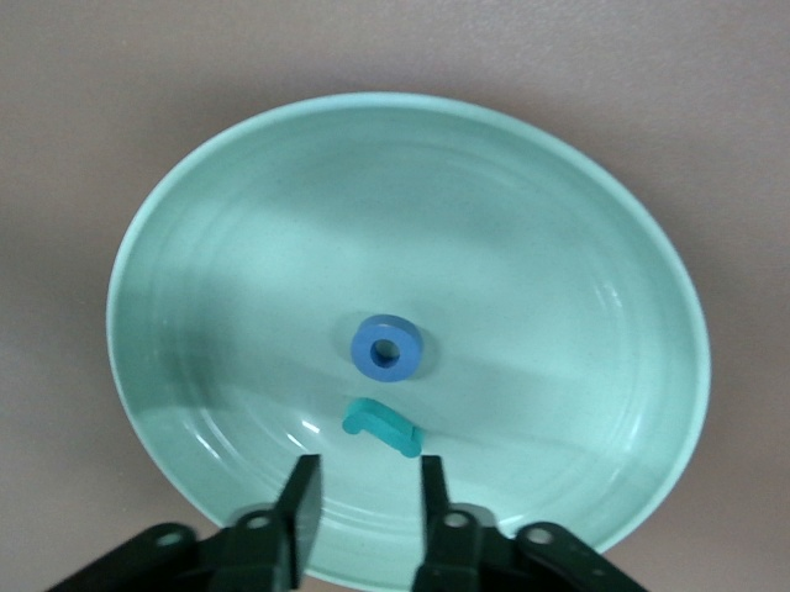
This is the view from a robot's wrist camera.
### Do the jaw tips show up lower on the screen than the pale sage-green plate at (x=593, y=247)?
Yes

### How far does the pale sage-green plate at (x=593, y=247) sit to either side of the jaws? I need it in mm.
Right 68 mm

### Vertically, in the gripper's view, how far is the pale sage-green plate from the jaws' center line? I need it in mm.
Up 80 mm

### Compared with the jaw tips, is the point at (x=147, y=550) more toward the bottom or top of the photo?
Bottom

